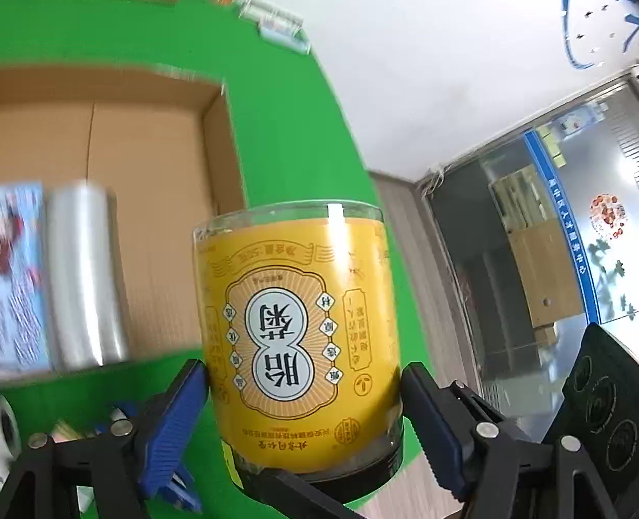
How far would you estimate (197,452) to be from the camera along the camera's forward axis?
25.3 cm

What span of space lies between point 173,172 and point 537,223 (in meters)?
2.206

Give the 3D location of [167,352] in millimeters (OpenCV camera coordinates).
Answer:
(-146, 89, 274)

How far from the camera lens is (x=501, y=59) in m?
1.057

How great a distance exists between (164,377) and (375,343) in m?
0.248

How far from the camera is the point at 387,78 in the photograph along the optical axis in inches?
43.42

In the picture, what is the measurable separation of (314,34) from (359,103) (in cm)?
47.2

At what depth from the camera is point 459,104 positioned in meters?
1.401

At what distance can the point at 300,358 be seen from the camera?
8.8cm

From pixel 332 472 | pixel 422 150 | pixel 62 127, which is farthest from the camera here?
pixel 422 150

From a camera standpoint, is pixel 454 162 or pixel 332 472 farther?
pixel 454 162

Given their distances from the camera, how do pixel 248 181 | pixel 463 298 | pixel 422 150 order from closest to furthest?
pixel 248 181
pixel 422 150
pixel 463 298

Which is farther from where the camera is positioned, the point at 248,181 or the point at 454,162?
the point at 454,162

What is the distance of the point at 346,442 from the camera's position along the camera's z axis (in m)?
0.089

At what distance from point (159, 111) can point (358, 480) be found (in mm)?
439

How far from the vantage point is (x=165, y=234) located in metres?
0.313

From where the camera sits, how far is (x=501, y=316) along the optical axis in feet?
6.765

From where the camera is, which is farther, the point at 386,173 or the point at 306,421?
the point at 386,173

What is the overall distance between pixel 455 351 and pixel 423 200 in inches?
46.85

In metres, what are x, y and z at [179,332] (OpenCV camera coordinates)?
(-0.139, 0.072, 0.289)

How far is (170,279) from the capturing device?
30.1cm

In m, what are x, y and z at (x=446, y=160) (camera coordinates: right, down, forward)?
(0.925, -0.724, 2.098)

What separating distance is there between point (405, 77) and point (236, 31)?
81.8 centimetres
